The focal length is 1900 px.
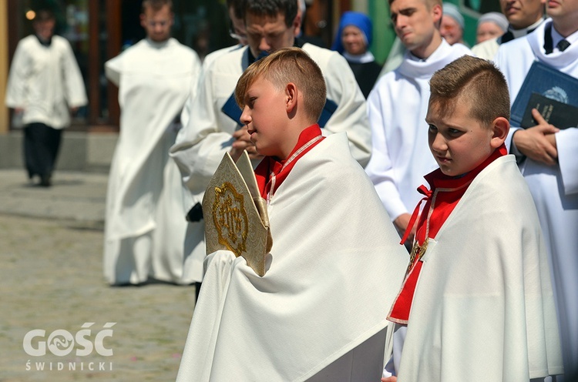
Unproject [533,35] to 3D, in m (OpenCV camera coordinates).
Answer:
(1.01, -0.64, 7.82)

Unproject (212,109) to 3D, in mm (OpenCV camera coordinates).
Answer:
(-336, -356, 8322)

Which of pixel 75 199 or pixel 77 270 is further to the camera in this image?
pixel 75 199

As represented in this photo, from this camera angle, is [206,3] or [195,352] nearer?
[195,352]

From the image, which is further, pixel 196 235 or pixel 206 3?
pixel 206 3

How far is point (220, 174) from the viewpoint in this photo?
584 cm

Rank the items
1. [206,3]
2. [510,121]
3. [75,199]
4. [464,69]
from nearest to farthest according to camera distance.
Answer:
[464,69] → [510,121] → [75,199] → [206,3]

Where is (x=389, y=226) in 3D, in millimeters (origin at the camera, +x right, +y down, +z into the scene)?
(297, 106, 5620)

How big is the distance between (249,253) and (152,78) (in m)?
9.26

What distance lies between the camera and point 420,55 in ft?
28.5

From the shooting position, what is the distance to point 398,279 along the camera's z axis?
551cm

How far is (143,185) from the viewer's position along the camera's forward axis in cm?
1472

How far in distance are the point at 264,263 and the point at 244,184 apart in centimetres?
24

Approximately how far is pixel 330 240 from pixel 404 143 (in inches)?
124

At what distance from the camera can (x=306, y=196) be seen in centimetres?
551

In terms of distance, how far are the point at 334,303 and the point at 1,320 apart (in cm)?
670

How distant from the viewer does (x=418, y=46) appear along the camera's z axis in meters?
8.58

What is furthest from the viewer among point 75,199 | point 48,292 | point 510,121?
point 75,199

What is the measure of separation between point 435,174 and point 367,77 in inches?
325

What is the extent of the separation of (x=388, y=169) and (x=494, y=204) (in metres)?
3.85

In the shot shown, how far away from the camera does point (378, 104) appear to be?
8782 mm

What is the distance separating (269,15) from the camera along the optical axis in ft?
25.0

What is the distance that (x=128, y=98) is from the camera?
1474 cm
